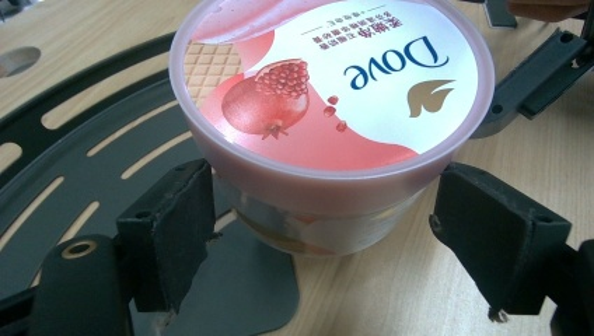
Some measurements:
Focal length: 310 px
Input: Check if point (392,189) is closer to camera than point (383,269). Answer yes or no.
Output: yes
Input: Check if point (77,142) is closer to camera than point (460,28). Answer yes or no.
Output: no
Input: Check if point (115,179) is closer to camera than point (362,185). Answer yes or no.
Output: no
Input: Is point (314,17) more than 20 cm from where the picture was taken? Answer yes or no.
Output: no
Input: Please compute the straight-line distance between point (115,179) and point (392,189). Measure in cm.
Output: 20.4
